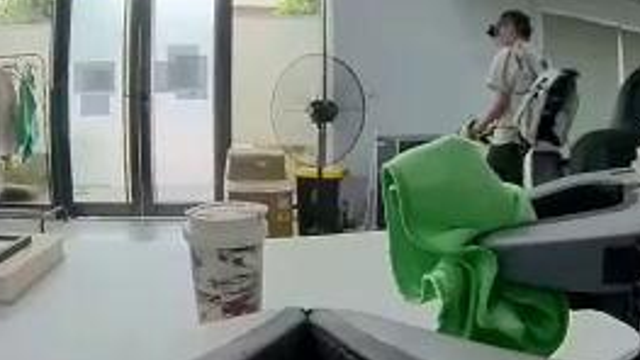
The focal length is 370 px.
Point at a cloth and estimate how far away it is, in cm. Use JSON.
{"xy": [456, 244], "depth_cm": 17.4}
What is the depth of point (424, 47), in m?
3.365
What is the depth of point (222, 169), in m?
3.377
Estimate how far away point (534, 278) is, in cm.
15.4
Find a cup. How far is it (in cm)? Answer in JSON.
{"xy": [227, 259], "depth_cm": 34.4}
